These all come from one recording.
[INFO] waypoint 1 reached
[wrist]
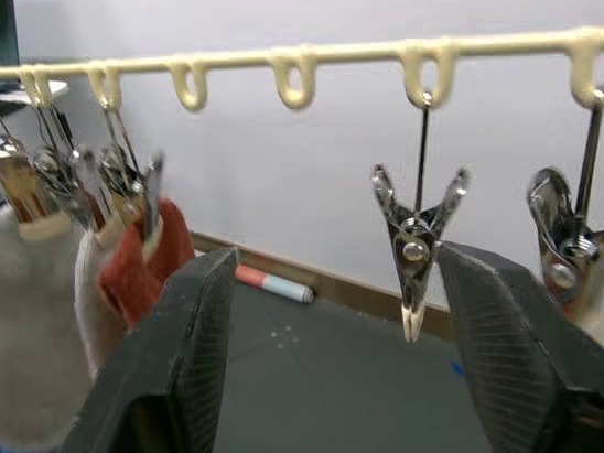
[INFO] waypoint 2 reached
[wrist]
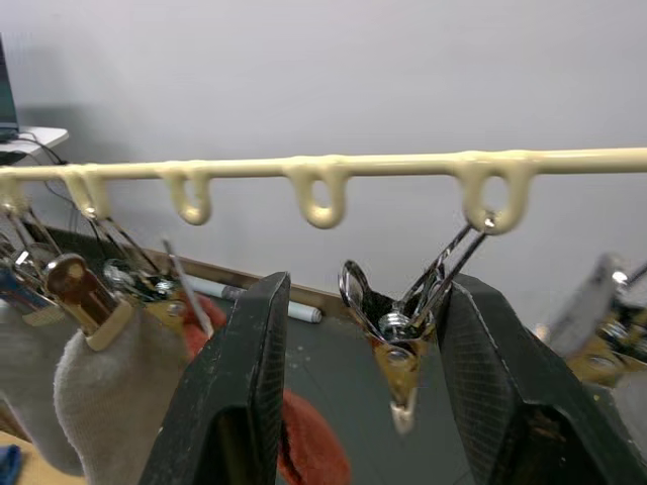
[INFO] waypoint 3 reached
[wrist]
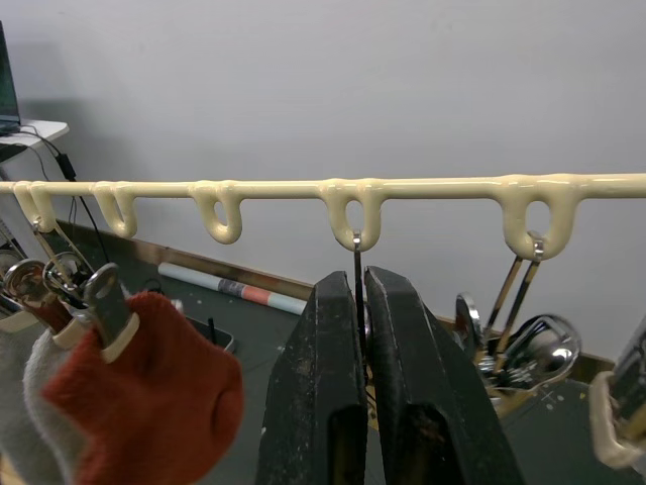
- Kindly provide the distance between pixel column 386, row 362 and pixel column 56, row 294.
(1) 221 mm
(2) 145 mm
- 2
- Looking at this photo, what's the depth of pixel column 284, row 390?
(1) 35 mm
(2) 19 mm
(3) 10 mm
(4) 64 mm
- 4
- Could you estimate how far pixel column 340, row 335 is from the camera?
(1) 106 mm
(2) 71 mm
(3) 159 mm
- 2
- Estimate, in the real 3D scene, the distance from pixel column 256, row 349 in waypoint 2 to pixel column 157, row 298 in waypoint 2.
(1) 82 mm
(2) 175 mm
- 1
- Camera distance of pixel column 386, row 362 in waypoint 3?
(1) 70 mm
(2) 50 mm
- 1
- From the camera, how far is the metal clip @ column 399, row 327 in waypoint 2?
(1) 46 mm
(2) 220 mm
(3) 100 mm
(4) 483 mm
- 3
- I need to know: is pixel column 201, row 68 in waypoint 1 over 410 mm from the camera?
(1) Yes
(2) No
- 2
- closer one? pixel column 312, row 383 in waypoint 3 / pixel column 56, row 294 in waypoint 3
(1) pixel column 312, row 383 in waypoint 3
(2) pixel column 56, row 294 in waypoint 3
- 1
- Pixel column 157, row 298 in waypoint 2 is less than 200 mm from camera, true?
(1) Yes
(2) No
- 1
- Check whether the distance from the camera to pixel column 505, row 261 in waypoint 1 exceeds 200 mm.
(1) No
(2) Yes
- 1
